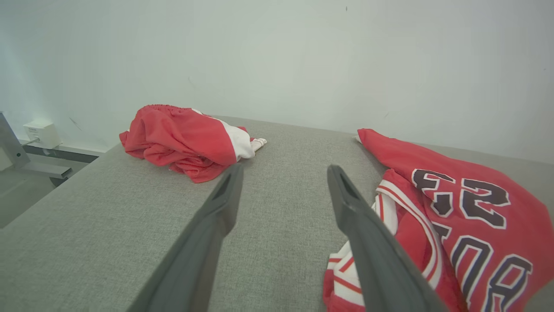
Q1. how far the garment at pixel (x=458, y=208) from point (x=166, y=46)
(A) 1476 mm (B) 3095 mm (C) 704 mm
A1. C

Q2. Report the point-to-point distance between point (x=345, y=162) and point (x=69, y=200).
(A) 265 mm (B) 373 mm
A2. B

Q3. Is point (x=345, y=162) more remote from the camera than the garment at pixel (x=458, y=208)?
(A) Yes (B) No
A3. A

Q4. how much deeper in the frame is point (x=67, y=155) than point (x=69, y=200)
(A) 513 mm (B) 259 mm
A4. A

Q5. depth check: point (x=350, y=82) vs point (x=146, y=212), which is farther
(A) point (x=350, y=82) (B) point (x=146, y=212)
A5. A

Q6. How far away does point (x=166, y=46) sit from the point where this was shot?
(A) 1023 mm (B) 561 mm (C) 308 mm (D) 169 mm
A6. B

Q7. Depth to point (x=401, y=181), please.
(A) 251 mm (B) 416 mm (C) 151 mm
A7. A

